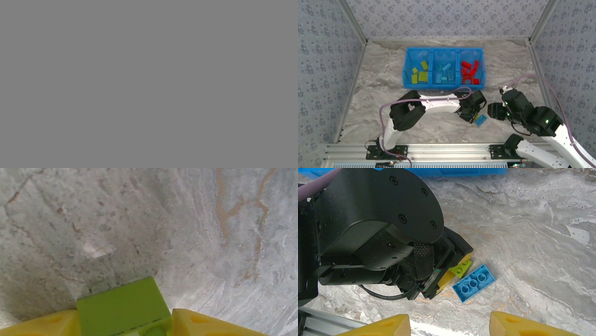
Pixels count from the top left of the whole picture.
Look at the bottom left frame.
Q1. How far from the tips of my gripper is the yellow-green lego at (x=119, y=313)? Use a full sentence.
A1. The gap between the jaw tips and the yellow-green lego at (x=119, y=313) is about 0.016 metres.

